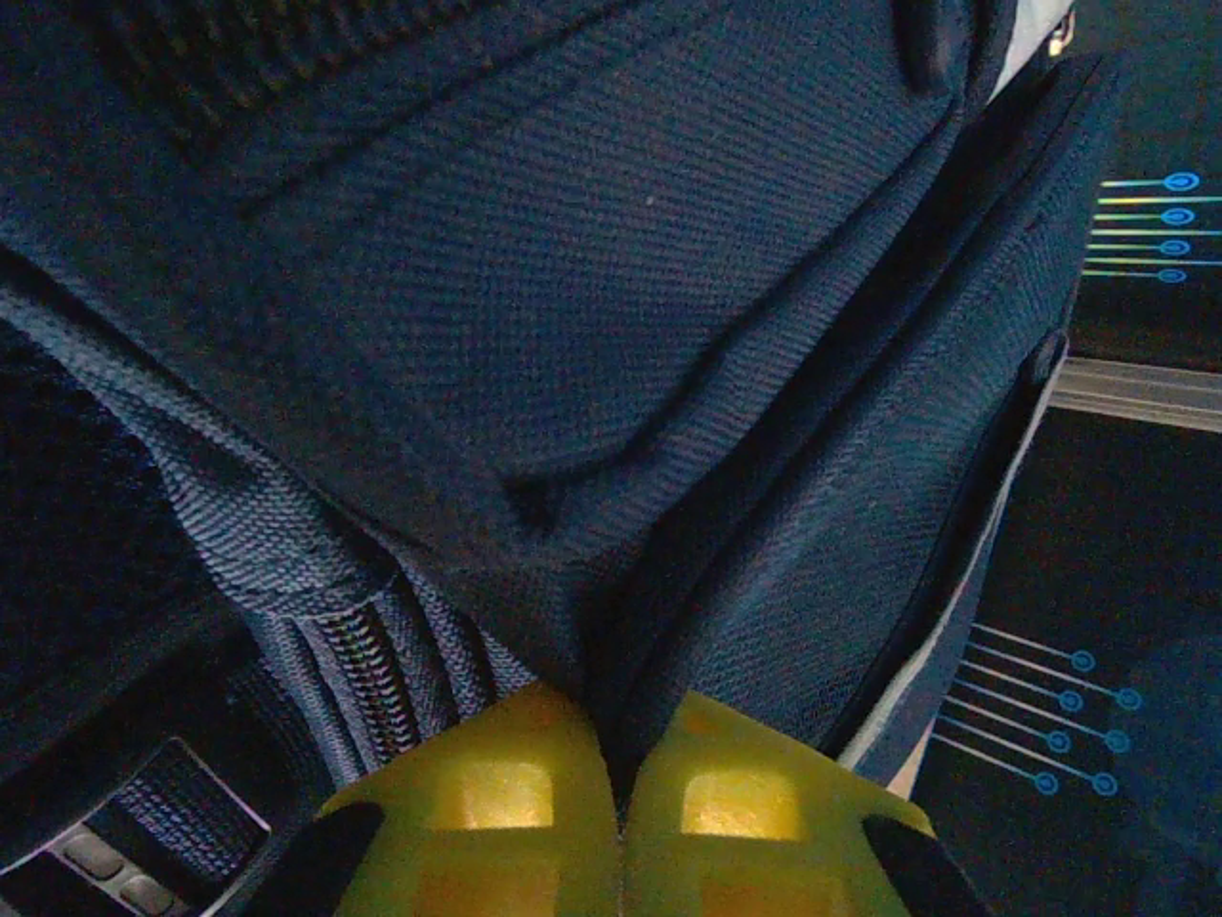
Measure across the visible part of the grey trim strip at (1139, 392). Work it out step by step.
Real size: about 4.9 cm
Endpoints: (1136, 418), (1143, 365)
Size in the image = sqrt((1143 - 1136)^2 + (418 - 365)^2) = 53 px
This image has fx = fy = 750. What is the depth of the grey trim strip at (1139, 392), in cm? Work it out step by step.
Distance = focal length * real size / size in the image = 750 * 4.9 / 53 = 69.3 cm
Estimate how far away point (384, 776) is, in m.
0.068
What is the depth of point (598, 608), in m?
0.088
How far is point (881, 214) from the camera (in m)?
0.129
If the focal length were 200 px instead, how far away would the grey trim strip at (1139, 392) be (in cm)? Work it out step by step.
Distance = focal length * real size / size in the image = 200 * 4.9 / 53 = 18.5 cm
